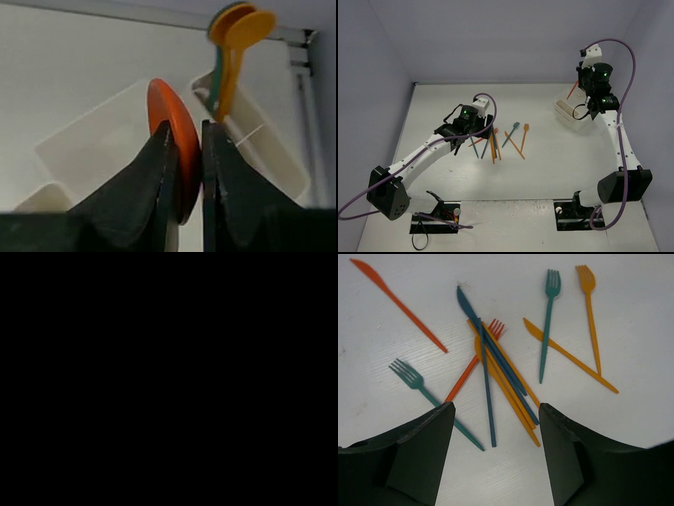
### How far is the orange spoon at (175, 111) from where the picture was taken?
13.9 centimetres

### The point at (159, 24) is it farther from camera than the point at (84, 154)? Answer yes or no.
yes

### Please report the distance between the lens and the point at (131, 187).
9.5 centimetres

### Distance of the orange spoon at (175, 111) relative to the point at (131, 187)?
4.7 centimetres

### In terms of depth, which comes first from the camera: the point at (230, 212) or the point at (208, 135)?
the point at (230, 212)

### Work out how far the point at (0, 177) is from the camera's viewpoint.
48.4 centimetres

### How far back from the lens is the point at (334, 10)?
61.7 centimetres

